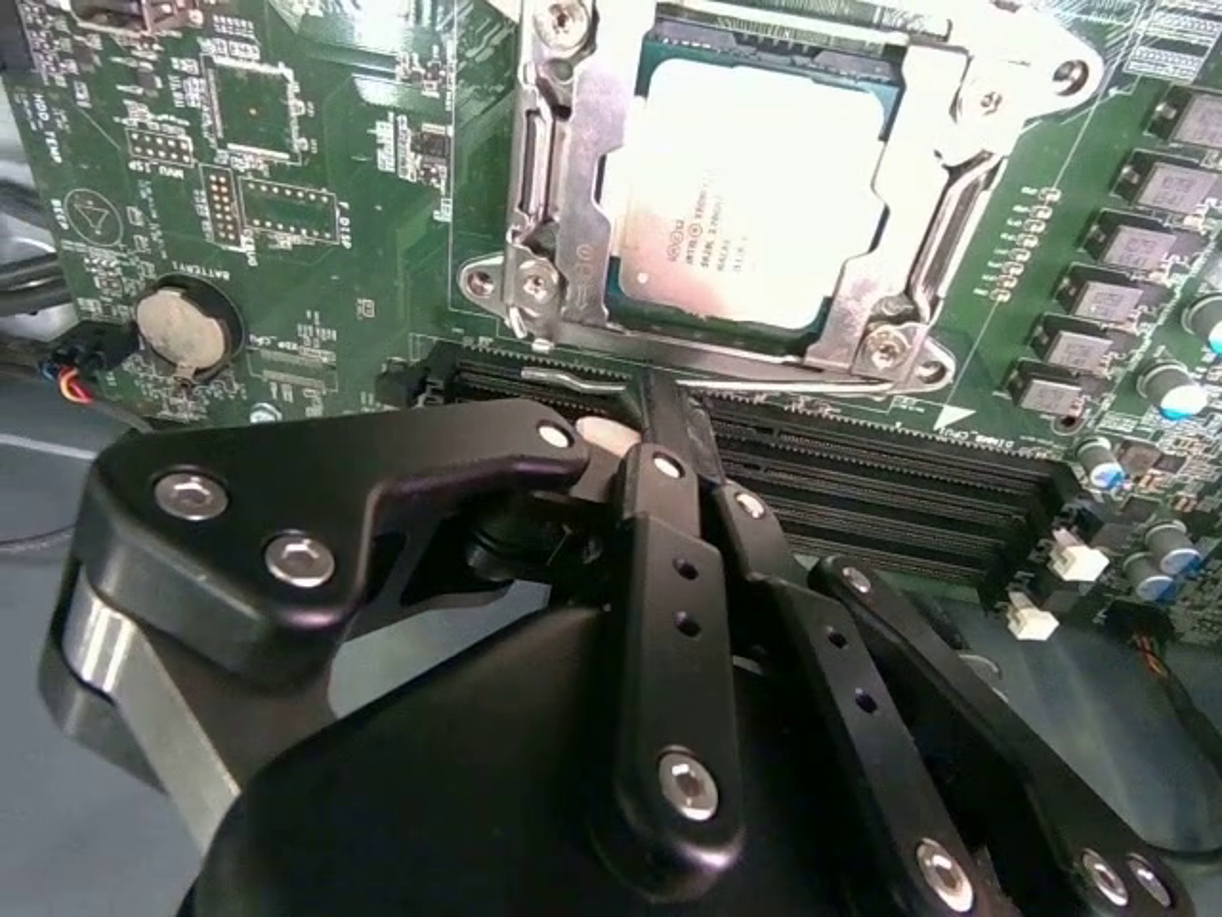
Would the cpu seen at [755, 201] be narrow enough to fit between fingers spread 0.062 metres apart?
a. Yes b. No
a.
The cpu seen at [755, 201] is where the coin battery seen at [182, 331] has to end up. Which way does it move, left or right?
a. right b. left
a.
